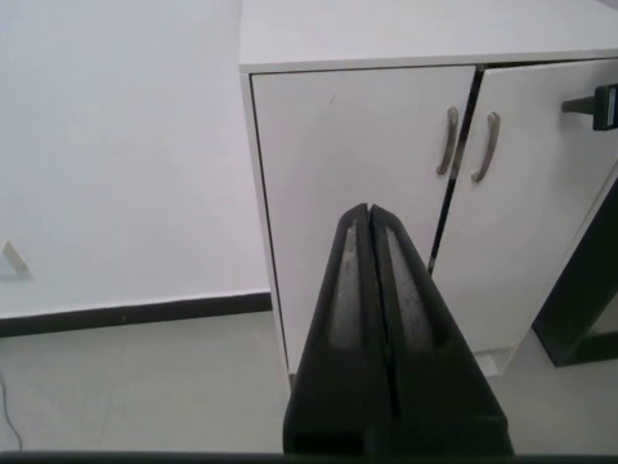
Judge whether point (220, 143) lies more than 220 centimeters away from the camera. Reply YES or NO. NO.
Judge whether point (126, 139) lies more than 100 centimeters away from the camera. Reply YES or NO. NO.
Judge whether point (66, 101) lies more than 48 centimeters away from the camera. Reply YES or NO. YES.
Judge whether point (21, 273) lies more than 140 centimeters away from the camera. Reply YES or NO. NO.
